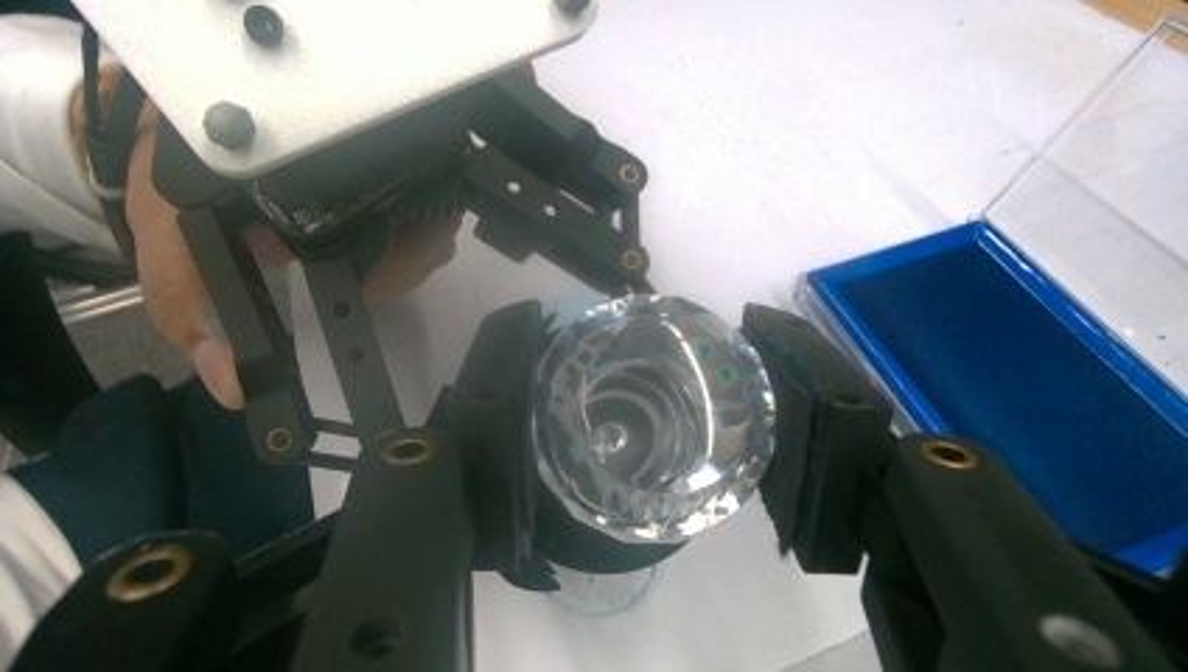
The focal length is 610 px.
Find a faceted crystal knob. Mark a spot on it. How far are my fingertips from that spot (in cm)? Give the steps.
Where the fingertips would meet: pixel (641, 371), depth ≈ 11.2 cm
Faceted crystal knob: pixel (654, 404), depth ≈ 8.7 cm
Forward = object depth - fingertip depth = 8.7 - 11.2 = -2.5 cm
Right of the fingertips ≈ 0.0 cm
Down from the fingertips ≈ 0.3 cm
Distance = sqrt(forward^2 + right^2 + down^2) = sqrt((-2.5)^2 + 0.0^2 + 0.3^2) = 2.5 cm
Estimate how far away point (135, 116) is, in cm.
16.5
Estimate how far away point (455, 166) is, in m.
0.139
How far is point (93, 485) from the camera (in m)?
0.252
